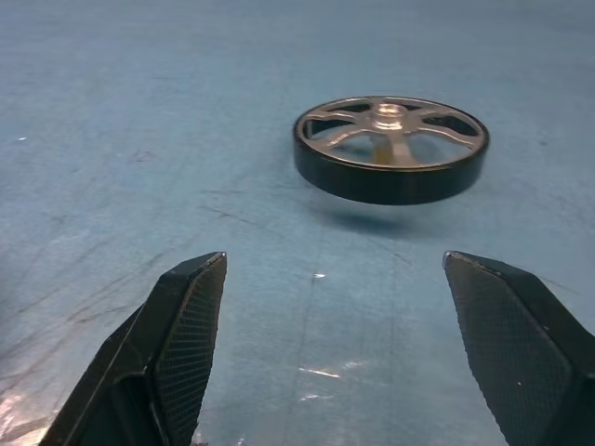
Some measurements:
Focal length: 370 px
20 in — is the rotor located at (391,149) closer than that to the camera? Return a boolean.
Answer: true
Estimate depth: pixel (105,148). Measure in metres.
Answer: 0.19 m
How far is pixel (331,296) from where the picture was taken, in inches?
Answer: 6 in
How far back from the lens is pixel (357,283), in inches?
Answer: 6 in
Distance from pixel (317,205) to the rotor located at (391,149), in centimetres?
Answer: 4 cm
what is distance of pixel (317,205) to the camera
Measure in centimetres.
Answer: 17 cm
